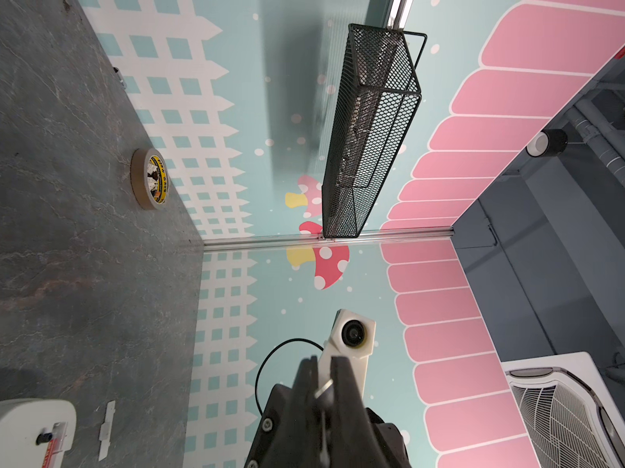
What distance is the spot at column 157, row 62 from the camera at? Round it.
0.42 m
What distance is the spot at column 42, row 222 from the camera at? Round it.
0.26 m
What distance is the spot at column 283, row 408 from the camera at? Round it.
0.20 m
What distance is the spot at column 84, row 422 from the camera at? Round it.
0.31 m
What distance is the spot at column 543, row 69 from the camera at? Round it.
0.52 m
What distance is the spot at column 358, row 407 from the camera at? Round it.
0.07 m
